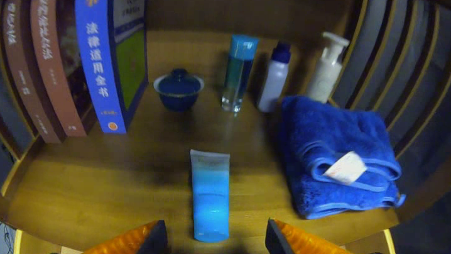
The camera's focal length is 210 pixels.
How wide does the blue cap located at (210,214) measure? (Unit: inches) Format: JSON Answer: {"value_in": 1.2}
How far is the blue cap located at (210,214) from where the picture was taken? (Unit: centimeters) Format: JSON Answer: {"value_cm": 17.6}
